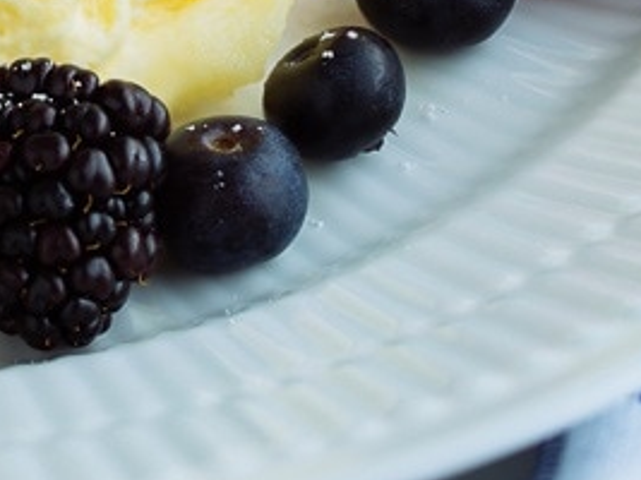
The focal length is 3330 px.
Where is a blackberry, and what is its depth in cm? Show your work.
Location: (56, 200)
Opposite edges: (42, 351), (68, 63)
Size in pixels = √((68 − 42)² + (351 − 63)²) = 289 px
Physical size ≈ 2.5 cm
Distance = focal length × physical size ÷ size in pixels = 3330 × 2.5 ÷ 289 = 28.8 cm
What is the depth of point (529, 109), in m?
0.311
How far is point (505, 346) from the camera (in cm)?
27.5
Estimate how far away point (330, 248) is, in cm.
29.9
